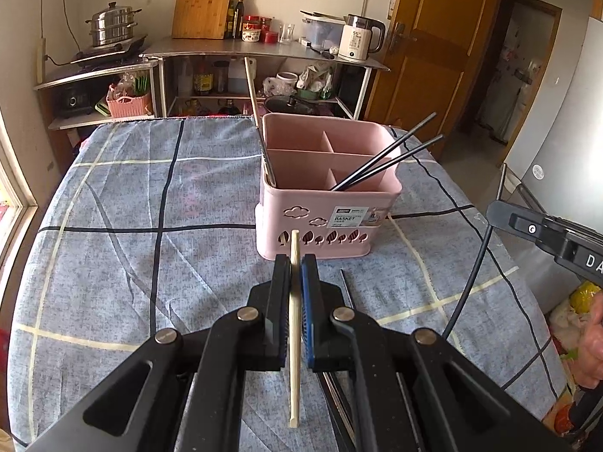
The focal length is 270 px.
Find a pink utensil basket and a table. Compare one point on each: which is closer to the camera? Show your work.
Pink utensil basket: at (328, 202), depth ≈ 25.8 cm
Table: at (127, 237), depth ≈ 28.7 cm
Comparison: 25.8 < 28.7
Closer: pink utensil basket
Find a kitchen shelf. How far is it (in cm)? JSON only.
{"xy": [256, 47], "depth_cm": 113.0}
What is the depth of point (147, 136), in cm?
45.4
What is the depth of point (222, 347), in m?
0.063
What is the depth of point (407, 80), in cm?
137.7
